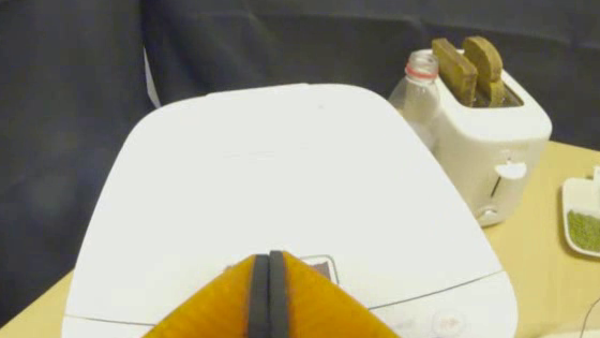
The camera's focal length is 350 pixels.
Prompt: Pixel <240, 304> is it farther from camera than pixel <71, 218>? Yes or no?
Response: No

Prompt: What distance is pixel <516, 148> from the camera at, in inches?
Response: Roughly 13.4 inches

Prompt: Between pixel <71, 218> and pixel <271, 37>, how far is it, in inches?
Response: Roughly 28.3 inches

Prompt: Guess how far pixel <271, 37> is from the lens. Report lengths in inches.
Response: Roughly 27.2 inches

Prompt: Which of pixel <201, 70> and pixel <313, 29> is at the greater distance from the camera?
Response: Pixel <201, 70>

